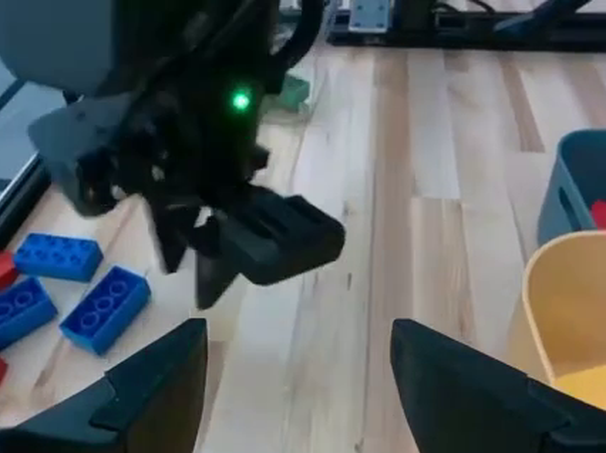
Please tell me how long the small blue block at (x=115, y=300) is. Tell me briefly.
Around 6.7 centimetres, longest side.
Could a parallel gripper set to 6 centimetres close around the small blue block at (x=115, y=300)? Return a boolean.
true
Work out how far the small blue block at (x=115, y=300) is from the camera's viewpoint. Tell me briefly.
Depth: 34.5 centimetres.
